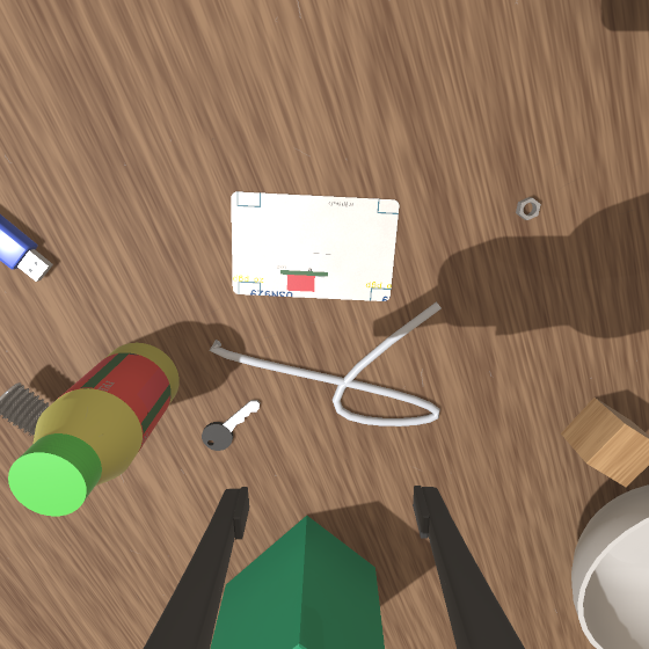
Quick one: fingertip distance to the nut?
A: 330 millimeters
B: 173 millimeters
B
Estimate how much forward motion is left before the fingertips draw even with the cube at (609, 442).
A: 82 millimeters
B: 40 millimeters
A
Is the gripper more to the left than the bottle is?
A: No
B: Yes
A
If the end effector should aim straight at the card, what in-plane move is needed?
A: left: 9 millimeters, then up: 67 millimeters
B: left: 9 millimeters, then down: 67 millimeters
A
